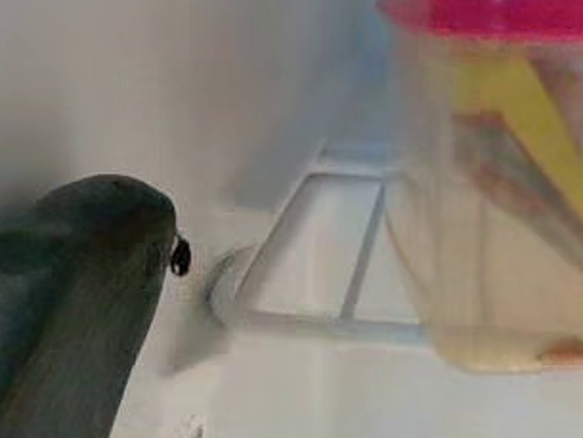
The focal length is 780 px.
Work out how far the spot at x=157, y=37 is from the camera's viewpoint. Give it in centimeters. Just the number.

12.7

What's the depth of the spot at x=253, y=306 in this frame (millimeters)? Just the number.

155

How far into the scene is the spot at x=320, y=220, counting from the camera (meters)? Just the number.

0.208

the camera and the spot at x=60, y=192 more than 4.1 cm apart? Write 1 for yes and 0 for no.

1

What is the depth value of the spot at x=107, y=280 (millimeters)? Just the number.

81

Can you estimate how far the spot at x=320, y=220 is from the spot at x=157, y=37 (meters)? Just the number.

0.092

